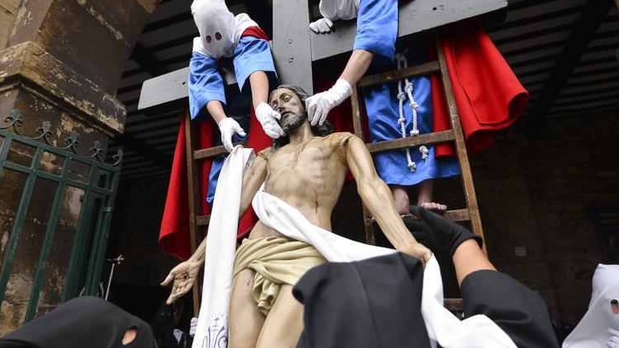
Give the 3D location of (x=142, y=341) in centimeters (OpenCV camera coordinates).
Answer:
(-55, 56, 127)

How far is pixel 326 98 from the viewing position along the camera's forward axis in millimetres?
1790

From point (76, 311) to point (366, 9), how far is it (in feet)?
5.95

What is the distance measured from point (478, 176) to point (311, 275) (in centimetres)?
671

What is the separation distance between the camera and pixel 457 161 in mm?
1803

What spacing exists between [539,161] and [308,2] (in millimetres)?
6015

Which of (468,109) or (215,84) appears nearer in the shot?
(468,109)

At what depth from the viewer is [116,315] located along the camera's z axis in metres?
1.24

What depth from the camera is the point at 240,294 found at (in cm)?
147

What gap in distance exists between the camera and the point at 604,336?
222 centimetres

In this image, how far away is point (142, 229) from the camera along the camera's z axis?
911 cm

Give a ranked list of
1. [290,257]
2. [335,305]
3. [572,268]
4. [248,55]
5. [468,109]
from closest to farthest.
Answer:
1. [335,305]
2. [290,257]
3. [468,109]
4. [248,55]
5. [572,268]

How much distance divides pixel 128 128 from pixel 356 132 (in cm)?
621

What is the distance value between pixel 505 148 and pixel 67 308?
7079mm

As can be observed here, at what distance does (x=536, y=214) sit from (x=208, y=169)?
5909 millimetres

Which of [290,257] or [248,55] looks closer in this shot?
[290,257]

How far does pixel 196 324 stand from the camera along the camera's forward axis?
1.76 m

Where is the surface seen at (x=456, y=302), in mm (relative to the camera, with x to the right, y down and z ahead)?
(620, 540, 1547)

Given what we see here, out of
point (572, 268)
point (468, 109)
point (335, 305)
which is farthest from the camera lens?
point (572, 268)

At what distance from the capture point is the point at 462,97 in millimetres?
1840

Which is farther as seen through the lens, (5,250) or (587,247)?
(587,247)

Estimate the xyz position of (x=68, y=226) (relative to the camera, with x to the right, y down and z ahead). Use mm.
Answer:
(-1472, 322, 2345)

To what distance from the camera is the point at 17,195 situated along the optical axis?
2183 millimetres
